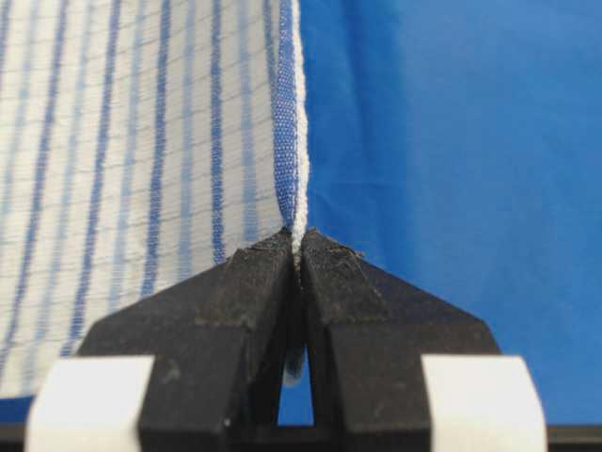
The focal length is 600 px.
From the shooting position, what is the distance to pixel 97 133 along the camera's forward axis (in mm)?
257

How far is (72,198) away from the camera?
24.5 centimetres

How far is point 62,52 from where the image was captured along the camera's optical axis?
0.266 meters

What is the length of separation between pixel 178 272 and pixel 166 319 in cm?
14.6

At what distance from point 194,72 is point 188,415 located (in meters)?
0.222

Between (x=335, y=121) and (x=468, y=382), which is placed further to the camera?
(x=335, y=121)

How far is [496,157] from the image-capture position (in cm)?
26.8

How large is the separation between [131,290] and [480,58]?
190 millimetres

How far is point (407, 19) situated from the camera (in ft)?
0.934

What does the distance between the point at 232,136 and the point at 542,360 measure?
15.7 cm

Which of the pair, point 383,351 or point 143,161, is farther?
point 143,161

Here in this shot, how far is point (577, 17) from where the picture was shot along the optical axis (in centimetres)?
29.7

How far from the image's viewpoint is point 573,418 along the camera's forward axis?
0.231 metres

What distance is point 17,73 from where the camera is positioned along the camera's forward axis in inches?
10.27

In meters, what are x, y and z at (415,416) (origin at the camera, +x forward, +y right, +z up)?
(0.068, 0.014, -0.022)

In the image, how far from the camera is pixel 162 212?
0.246 metres

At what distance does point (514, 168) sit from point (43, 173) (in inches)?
8.03

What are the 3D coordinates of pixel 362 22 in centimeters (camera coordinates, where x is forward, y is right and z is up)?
(28.1, 3.4, 9.4)

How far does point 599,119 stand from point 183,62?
195 mm

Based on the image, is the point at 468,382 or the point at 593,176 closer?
the point at 468,382

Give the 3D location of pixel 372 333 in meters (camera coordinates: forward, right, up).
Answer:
(0.086, 0.012, -0.016)
